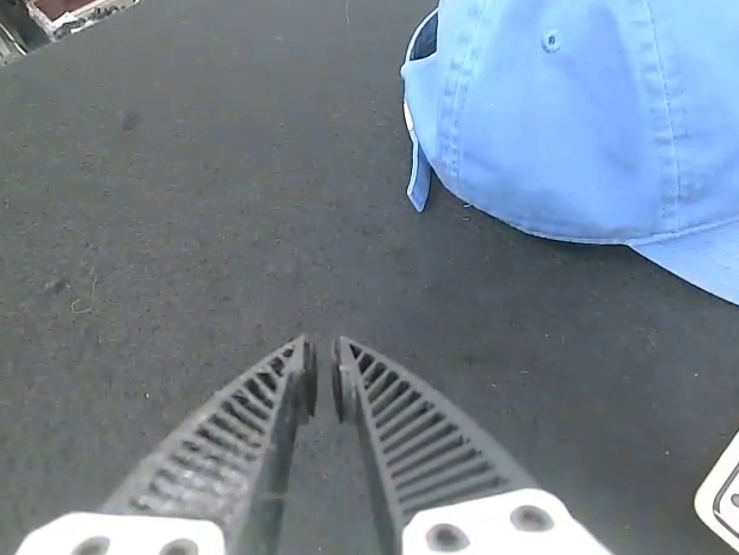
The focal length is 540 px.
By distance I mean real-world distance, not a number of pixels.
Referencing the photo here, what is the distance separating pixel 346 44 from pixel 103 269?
0.186m

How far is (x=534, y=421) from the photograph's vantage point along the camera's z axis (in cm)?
22.4

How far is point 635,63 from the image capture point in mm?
178

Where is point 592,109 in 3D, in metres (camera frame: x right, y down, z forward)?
(0.079, -0.059, 0.193)

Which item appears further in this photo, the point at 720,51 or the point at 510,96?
the point at 510,96

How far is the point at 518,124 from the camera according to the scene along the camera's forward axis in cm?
20.7

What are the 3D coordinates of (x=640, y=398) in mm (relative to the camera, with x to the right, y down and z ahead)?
(110, 49, 224)

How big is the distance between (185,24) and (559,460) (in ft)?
1.056

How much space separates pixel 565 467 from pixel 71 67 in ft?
1.139

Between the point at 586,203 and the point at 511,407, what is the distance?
88mm

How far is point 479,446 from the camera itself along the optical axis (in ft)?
0.308

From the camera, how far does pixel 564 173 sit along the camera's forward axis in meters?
0.210

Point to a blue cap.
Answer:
(593, 110)

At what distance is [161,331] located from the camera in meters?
0.251

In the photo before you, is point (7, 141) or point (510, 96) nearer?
point (510, 96)

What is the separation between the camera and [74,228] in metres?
0.278

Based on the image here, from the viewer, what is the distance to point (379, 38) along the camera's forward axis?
0.319 meters

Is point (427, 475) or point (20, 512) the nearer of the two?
point (427, 475)
